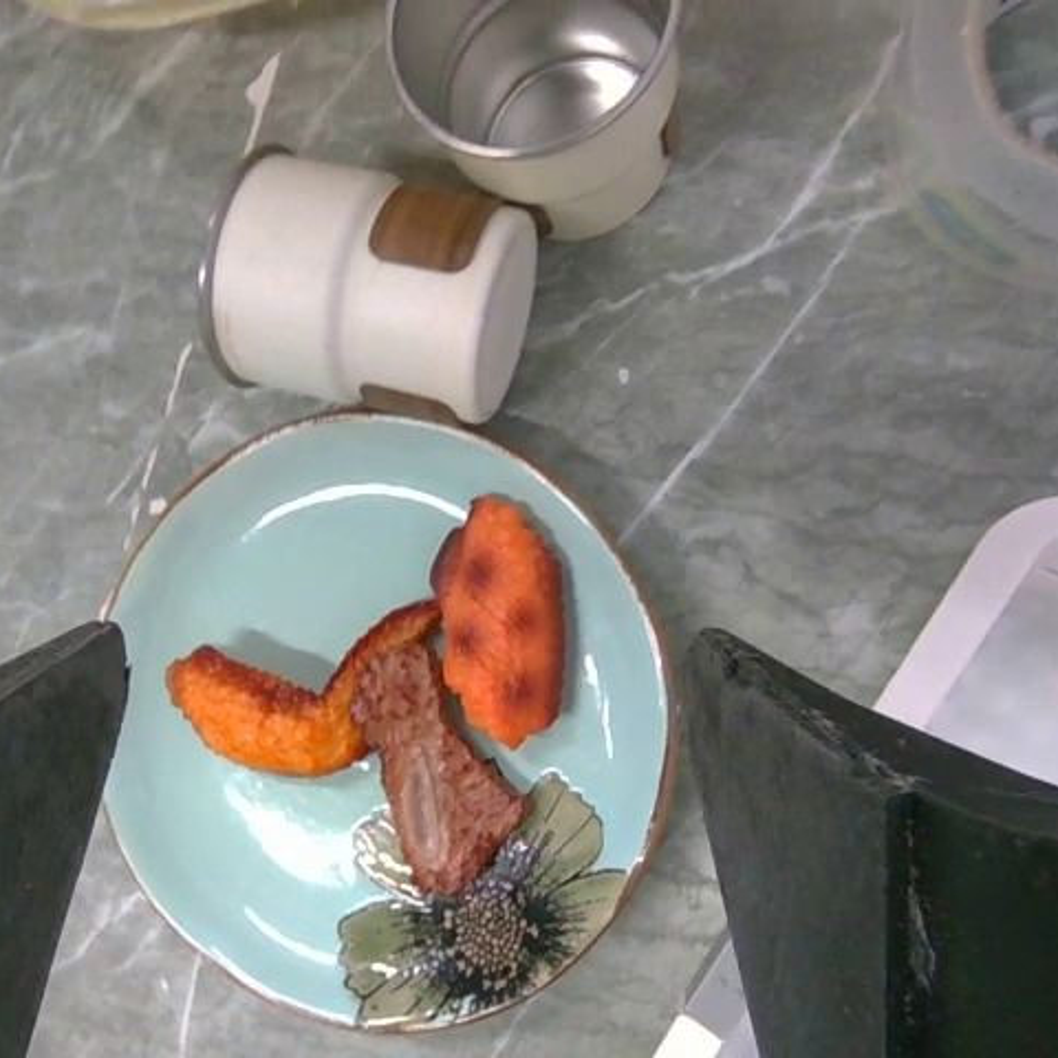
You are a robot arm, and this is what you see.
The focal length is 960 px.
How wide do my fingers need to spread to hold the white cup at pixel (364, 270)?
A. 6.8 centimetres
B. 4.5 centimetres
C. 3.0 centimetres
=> A
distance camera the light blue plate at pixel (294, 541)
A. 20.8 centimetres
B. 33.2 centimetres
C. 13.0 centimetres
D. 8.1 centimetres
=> B
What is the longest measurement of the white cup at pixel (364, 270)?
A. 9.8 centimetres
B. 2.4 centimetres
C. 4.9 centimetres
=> A
